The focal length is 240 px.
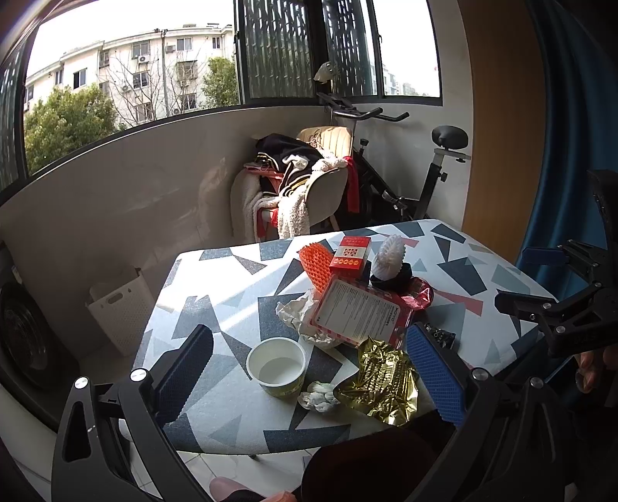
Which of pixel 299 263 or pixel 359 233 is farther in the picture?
pixel 359 233

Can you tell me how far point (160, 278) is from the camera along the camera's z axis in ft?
3.782

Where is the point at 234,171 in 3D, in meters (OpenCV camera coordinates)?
(-0.429, -0.499, 1.285)

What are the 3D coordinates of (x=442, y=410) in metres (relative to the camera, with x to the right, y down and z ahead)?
(0.054, 0.062, 0.069)

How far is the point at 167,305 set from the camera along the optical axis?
494mm

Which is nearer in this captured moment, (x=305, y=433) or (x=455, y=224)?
(x=305, y=433)

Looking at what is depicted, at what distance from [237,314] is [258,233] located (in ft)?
2.616

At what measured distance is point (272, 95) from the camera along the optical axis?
144.3 cm

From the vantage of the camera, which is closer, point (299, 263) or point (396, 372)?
point (396, 372)

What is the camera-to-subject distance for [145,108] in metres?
0.946

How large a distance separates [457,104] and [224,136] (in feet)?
4.497

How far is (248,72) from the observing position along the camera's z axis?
1.199 m

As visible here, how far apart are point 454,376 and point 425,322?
0.380 meters

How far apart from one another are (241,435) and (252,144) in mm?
1418

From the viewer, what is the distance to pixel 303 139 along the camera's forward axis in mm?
1353

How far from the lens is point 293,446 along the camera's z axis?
244mm

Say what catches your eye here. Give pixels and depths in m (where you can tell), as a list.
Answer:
- orange net (315, 267)
- small white paper ball (319, 396): 0.272 m
- cup (277, 366): 0.356 m

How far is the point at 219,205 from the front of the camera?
129.8cm
